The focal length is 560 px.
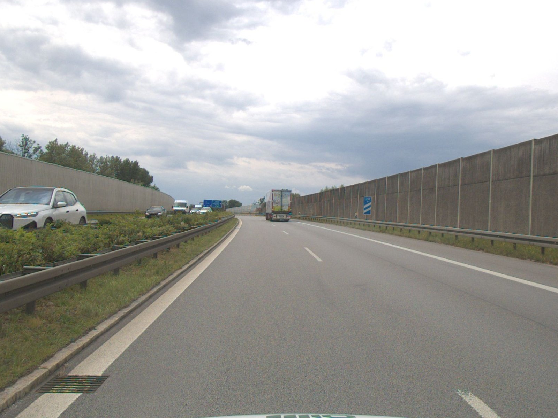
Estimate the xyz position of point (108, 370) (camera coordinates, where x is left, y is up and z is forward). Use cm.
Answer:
(161, -145, 533)

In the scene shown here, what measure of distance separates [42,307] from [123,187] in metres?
69.8

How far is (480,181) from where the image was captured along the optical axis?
27.8m

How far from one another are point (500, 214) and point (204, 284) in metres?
18.1

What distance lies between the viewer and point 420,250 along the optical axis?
21.2 m

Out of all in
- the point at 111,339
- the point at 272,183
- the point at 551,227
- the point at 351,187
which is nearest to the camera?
the point at 111,339

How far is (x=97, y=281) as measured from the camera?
31.2 feet

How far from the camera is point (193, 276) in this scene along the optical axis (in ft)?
41.8

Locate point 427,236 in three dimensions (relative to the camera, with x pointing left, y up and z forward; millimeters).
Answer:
(-7725, -1375, 29351)

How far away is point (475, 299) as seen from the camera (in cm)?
966

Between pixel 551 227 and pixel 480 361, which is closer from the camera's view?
pixel 480 361

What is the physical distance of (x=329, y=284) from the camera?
1154cm

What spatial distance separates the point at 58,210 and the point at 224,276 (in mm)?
7282

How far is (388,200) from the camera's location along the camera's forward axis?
1846 inches

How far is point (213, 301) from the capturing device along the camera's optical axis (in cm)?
945

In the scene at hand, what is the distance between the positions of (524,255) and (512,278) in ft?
22.0

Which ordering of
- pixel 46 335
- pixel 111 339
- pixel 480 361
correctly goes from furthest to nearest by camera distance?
pixel 111 339, pixel 46 335, pixel 480 361

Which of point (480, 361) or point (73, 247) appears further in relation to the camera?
point (73, 247)

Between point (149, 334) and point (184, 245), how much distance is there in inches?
518

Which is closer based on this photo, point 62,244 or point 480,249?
point 62,244

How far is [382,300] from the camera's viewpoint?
9.51 m

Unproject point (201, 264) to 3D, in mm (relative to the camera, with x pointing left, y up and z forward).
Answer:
(2128, -1463, 15454)

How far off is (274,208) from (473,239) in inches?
1950
